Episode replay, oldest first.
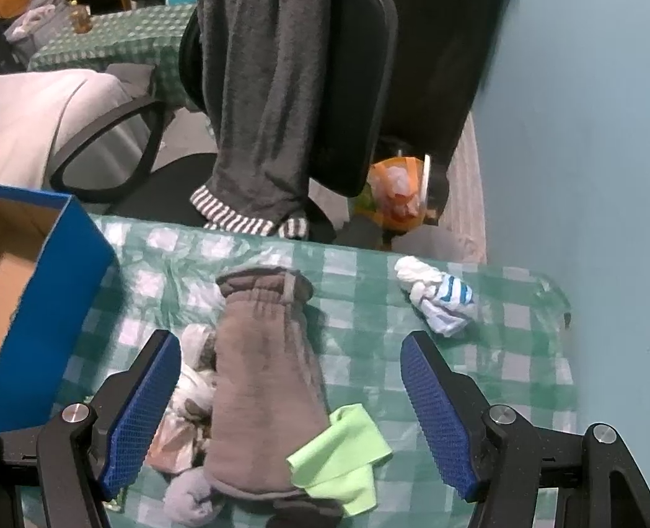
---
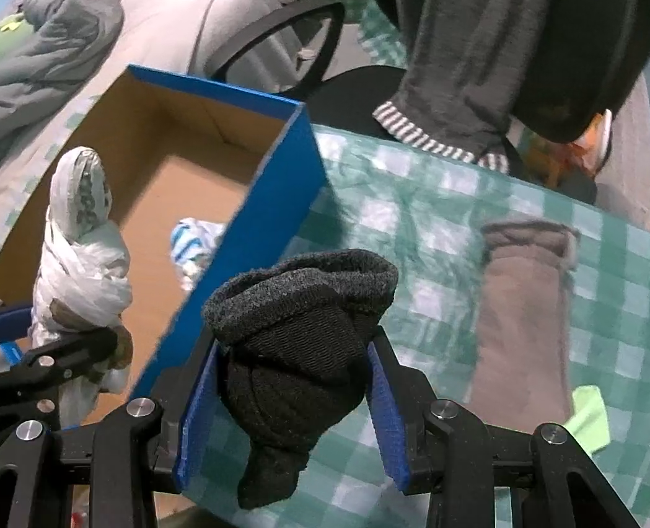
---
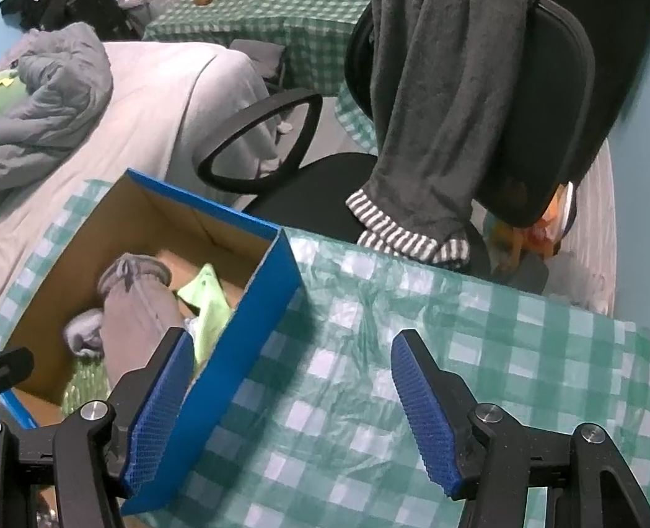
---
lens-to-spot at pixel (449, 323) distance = 38.8 cm
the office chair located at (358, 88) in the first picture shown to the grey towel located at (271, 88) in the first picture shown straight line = 16.5 cm
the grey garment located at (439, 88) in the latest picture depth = 54.1 cm
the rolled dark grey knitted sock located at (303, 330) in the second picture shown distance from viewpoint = 9.8 cm
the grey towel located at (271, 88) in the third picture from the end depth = 57.4 cm
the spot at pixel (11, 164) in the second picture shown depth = 84.2 cm
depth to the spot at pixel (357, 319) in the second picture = 10.8 cm
